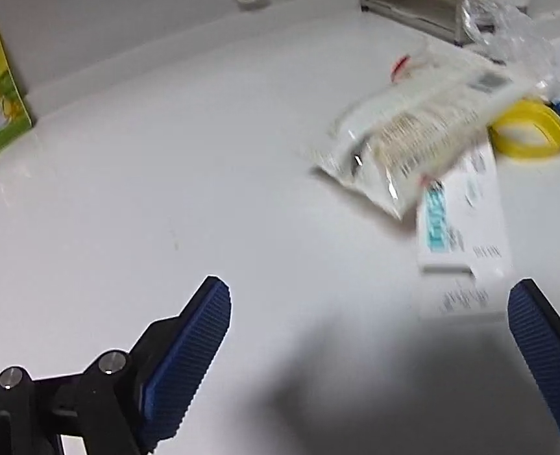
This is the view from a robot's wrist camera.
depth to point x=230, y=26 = 51.5 cm.
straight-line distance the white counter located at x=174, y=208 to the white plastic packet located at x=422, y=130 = 18.9 cm.
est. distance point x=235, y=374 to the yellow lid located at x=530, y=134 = 30.1 cm.
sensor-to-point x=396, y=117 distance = 20.8 cm.
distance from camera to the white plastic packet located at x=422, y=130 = 20.1 cm.
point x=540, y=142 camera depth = 28.0 cm.
